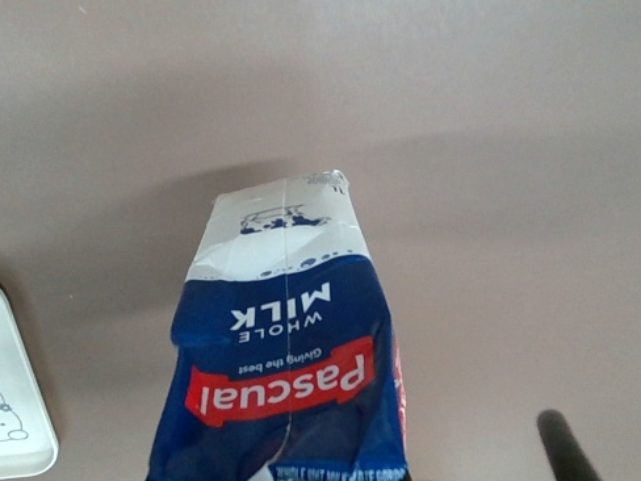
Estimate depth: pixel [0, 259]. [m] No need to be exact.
0.41 m
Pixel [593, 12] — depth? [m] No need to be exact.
0.37 m
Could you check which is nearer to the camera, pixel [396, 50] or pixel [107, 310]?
Pixel [396, 50]
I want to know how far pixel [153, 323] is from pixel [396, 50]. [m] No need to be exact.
0.30 m
